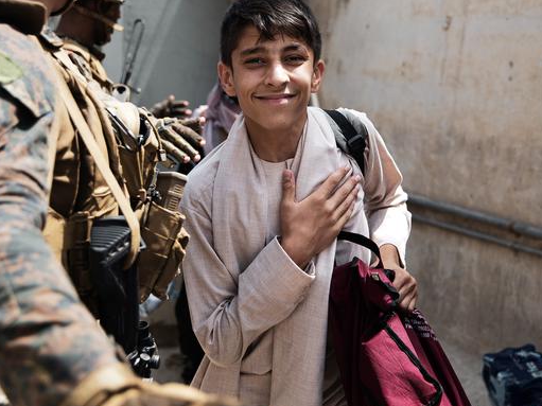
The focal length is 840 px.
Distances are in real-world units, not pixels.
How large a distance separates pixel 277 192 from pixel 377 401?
62cm

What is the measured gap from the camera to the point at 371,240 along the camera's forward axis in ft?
7.90

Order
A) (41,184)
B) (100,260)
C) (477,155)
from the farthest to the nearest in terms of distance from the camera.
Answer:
(477,155) → (100,260) → (41,184)

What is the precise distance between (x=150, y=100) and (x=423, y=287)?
2.71 m

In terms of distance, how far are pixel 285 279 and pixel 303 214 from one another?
188mm

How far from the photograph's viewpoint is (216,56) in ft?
21.5

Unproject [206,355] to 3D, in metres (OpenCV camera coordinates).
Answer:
(-0.18, 0.42, 2.36)

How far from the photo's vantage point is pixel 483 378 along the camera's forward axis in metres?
4.30

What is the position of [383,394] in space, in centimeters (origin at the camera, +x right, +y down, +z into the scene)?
(27, 46, 205)

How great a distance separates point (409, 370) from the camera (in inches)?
82.0

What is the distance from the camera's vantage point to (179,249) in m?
2.10

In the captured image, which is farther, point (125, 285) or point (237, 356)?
point (237, 356)

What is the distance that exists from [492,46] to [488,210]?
0.88 meters

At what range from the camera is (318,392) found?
7.10 ft

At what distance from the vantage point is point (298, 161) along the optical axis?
7.69ft

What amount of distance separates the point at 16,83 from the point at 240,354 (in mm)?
1097

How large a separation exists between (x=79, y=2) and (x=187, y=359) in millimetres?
2340

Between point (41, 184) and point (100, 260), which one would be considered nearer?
point (41, 184)

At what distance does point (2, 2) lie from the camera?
1573 mm

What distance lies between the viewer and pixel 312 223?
7.21 feet

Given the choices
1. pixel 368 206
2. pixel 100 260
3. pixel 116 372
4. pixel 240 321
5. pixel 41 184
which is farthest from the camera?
pixel 368 206

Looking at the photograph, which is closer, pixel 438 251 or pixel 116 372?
pixel 116 372

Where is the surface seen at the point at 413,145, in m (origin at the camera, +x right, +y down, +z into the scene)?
(0.88, -0.36, 5.25)
